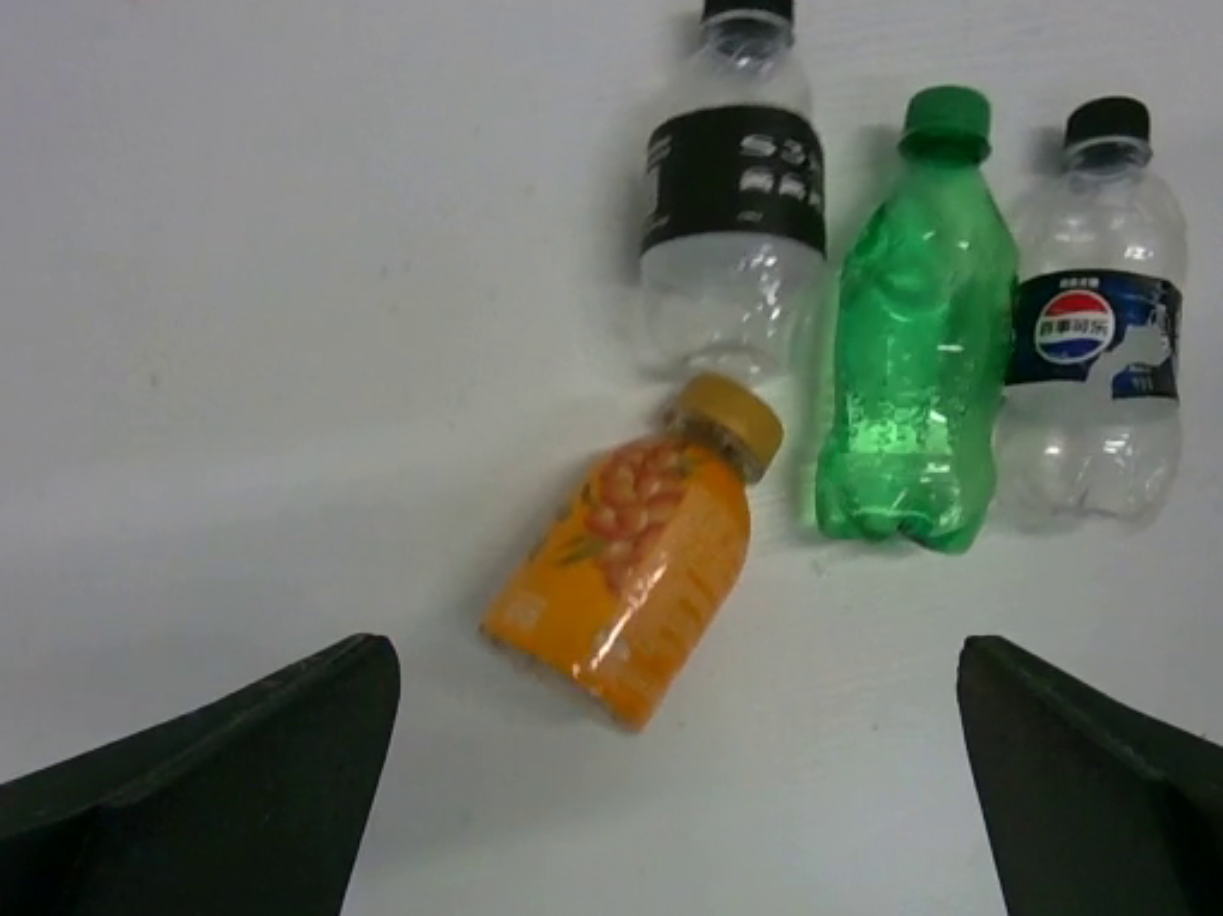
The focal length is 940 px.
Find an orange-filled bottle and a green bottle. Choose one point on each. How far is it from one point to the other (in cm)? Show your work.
Orange-filled bottle: at (634, 569), depth ≈ 28.0 cm
Green bottle: at (926, 286), depth ≈ 31.6 cm
Offset across the image ≈ 13.5 cm
Depth offset = 31.6 - 28.0 = 3.6 cm
Straight-line distance = √(offset across the image² + depth offset²) = √(13.5² + 3.6²) = 14.0 cm
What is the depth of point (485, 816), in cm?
34.2
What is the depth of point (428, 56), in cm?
32.6
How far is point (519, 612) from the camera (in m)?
0.278
